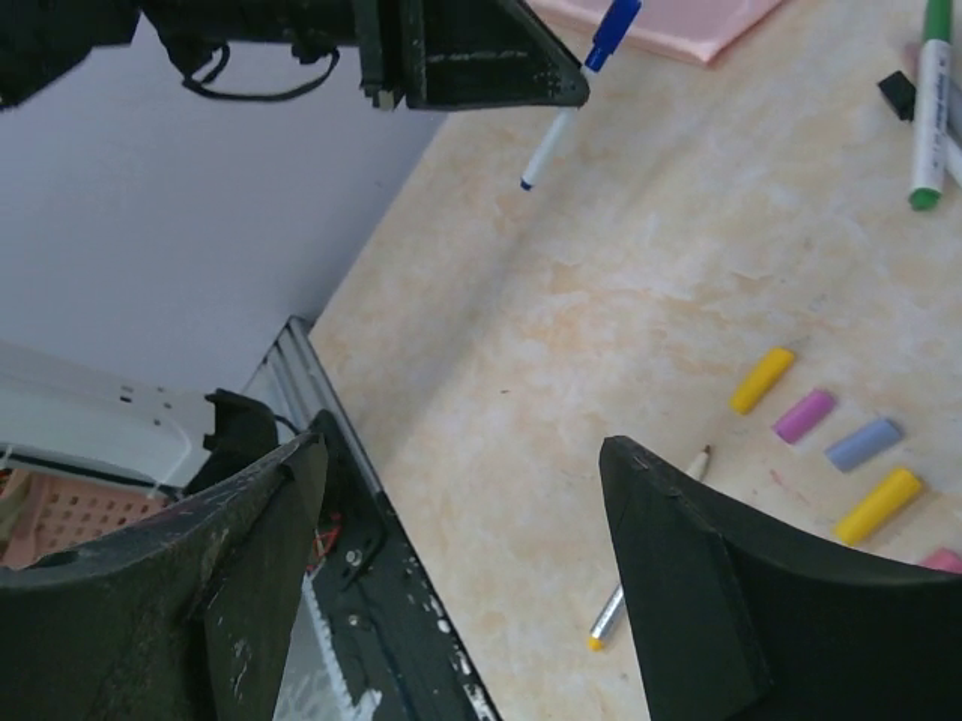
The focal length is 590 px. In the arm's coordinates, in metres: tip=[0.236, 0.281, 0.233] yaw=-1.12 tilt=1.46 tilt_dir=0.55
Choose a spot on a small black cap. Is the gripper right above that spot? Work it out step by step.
Small black cap: at (896, 86)
Going straight down, the gripper lands at: (771, 576)
Error right in the picture ≈ 0.134 m
Error up in the picture ≈ 0.232 m
Picture right, in the arm's axes = (cos(yaw), sin(yaw)) = (cos(-1.12), sin(-1.12)) = (0.436, -0.900)
Picture up, in the arm's axes = (-sin(yaw), cos(yaw)) = (0.900, 0.436)
Move = error right * picture right + error up * picture up = 0.134 * (0.436, -0.900) + 0.232 * (0.900, 0.436) = (0.267, -0.019) m
New position = tip + move = (0.236, 0.281) + (0.267, -0.019) = (0.503, 0.262) m
Distance to move = sqrt(0.267^2 + (-0.019)^2) = 0.268 m
Lined up (within 0.02 m)? 0.268 >= 0.02, so no
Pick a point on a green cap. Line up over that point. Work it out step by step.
Green cap: at (937, 33)
Going straight down, the gripper lands at: (771, 576)
Error right in the picture ≈ 0.157 m
Error up in the picture ≈ 0.241 m
Picture right, in the arm's axes = (cos(yaw), sin(yaw)) = (cos(-1.12), sin(-1.12)) = (0.436, -0.900)
Picture up, in the arm's axes = (-sin(yaw), cos(yaw)) = (0.900, 0.436)
Move = error right * picture right + error up * picture up = 0.157 * (0.436, -0.900) + 0.241 * (0.900, 0.436) = (0.285, -0.036) m
New position = tip + move = (0.236, 0.281) + (0.285, -0.036) = (0.521, 0.245) m
Distance to move = sqrt(0.285^2 + (-0.036)^2) = 0.287 m
Lined up before the move (within 0.02 m)? 0.287 >= 0.02, so no
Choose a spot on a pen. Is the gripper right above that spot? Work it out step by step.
Pen: at (606, 622)
Going straight down, the gripper lands at: (771, 576)
Error right in the picture ≈ -0.092 m
Error up in the picture ≈ -0.012 m
Picture right, in the arm's axes = (cos(yaw), sin(yaw)) = (cos(-1.12), sin(-1.12)) = (0.436, -0.900)
Picture up, in the arm's axes = (-sin(yaw), cos(yaw)) = (0.900, 0.436)
Move = error right * picture right + error up * picture up = -0.092 * (0.436, -0.900) + (-0.012) * (0.900, 0.436) = (-0.051, 0.078) m
New position = tip + move = (0.236, 0.281) + (-0.051, 0.078) = (0.185, 0.359) m
Distance to move = sqrt((-0.051)^2 + 0.078^2) = 0.093 m
Lined up (within 0.02 m)? 0.093 >= 0.02, so no
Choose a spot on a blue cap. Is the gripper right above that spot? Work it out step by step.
Blue cap: at (598, 53)
Going straight down, the gripper lands at: (771, 576)
Error right in the picture ≈ 0.032 m (as if seen from straight overhead; perspective puts the point's pixel left of the landing spot)
Error up in the picture ≈ 0.202 m
Picture right, in the arm's axes = (cos(yaw), sin(yaw)) = (cos(-1.12), sin(-1.12)) = (0.436, -0.900)
Picture up, in the arm's axes = (-sin(yaw), cos(yaw)) = (0.900, 0.436)
Move = error right * picture right + error up * picture up = 0.032 * (0.436, -0.900) + 0.202 * (0.900, 0.436) = (0.196, 0.059) m
New position = tip + move = (0.236, 0.281) + (0.196, 0.059) = (0.432, 0.340) m
Distance to move = sqrt(0.196^2 + 0.059^2) = 0.205 m
Lined up (within 0.02 m)? 0.205 >= 0.02, so no
